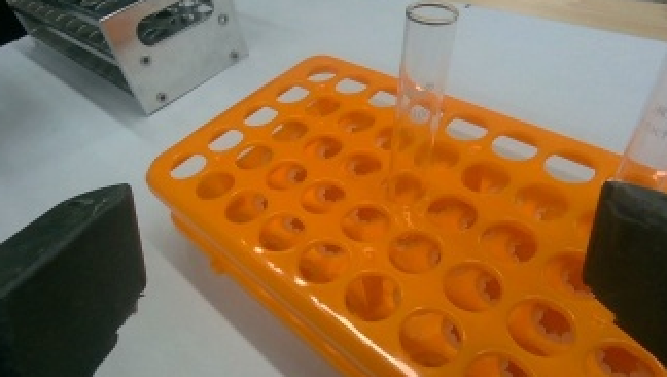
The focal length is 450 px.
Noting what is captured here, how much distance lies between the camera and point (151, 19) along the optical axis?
1.055 feet

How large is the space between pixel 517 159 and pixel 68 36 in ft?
1.145

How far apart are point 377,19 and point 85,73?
0.264m

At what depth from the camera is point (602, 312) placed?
0.128 m

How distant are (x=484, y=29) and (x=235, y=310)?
28.2 centimetres

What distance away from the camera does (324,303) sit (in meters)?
0.143

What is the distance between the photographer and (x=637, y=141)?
136 millimetres

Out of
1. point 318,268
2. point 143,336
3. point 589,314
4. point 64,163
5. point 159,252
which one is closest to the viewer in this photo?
point 589,314

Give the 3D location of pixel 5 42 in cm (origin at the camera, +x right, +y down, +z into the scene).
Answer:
(-39.2, -17.4, 53.3)

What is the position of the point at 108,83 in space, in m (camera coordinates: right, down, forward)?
(-0.191, -0.089, 0.379)

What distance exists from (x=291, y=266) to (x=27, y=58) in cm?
43.3

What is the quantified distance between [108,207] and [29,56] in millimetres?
473

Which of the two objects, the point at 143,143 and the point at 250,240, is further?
the point at 143,143

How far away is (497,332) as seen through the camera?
129 millimetres

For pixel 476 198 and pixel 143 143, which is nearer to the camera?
pixel 476 198

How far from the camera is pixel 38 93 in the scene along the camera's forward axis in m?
0.386

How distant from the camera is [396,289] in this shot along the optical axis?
144 millimetres

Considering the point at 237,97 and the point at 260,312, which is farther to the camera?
the point at 237,97

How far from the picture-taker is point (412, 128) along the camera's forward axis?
15.3 centimetres

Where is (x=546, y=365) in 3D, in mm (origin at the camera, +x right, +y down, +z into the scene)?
(58, 48, 120)

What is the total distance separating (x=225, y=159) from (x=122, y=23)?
0.522ft

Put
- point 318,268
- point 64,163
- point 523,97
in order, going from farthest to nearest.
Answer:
point 64,163
point 523,97
point 318,268

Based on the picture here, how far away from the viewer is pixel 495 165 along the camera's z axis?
176 millimetres
